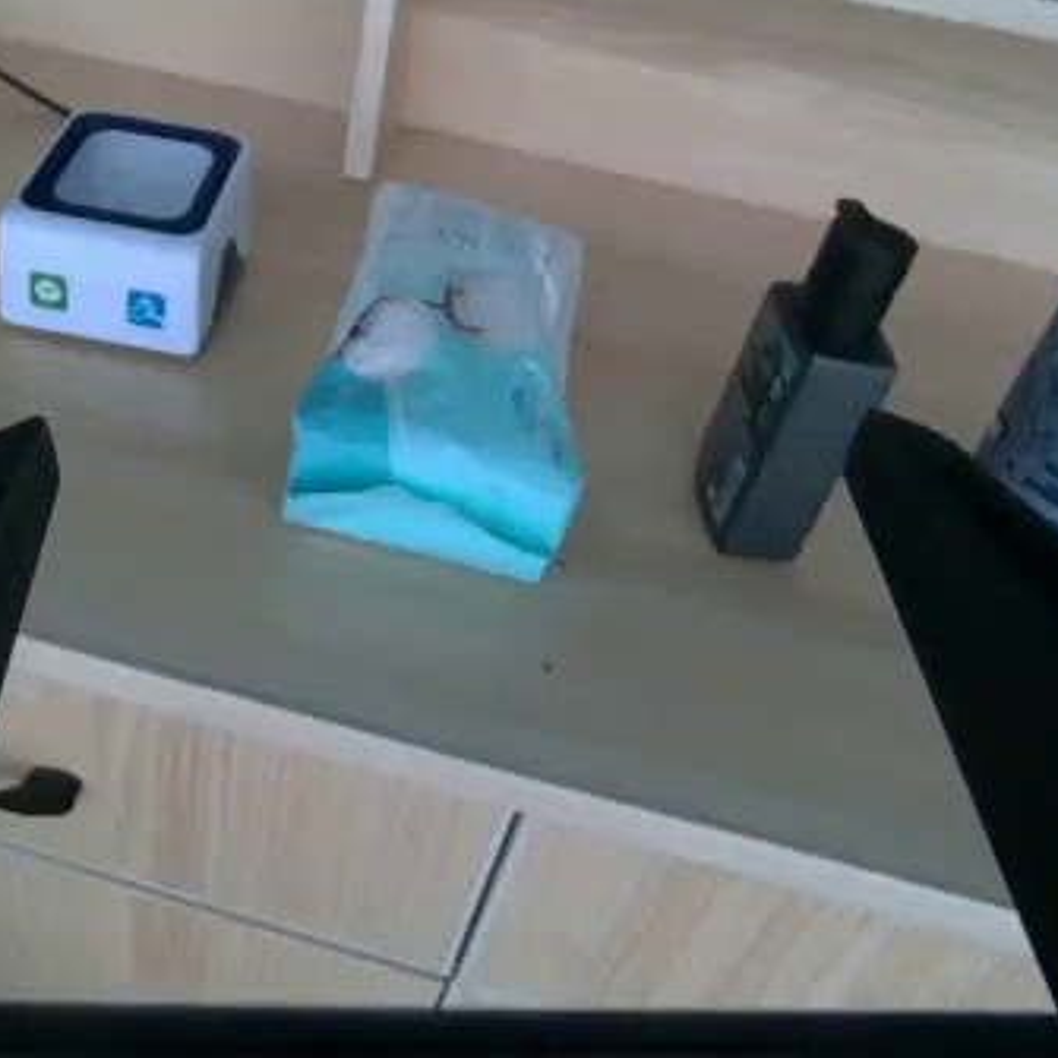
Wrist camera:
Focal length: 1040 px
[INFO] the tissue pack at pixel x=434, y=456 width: 0.092 m.
